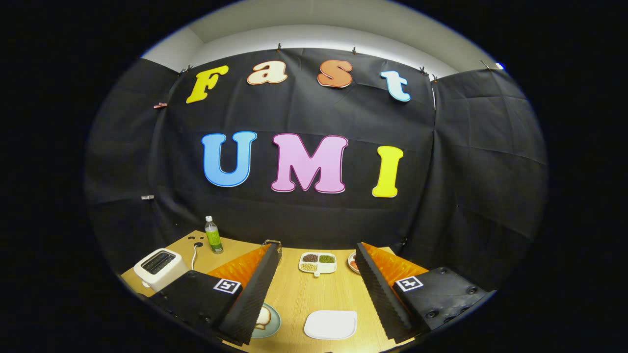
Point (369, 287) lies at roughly 9.2 cm from the camera.
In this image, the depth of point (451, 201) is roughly 71.7 cm.
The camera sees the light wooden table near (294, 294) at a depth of 41.7 cm.
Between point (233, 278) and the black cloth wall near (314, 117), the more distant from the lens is the black cloth wall near (314, 117).
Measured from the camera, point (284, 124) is 73.0 cm away.
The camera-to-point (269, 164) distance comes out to 75.3 cm.
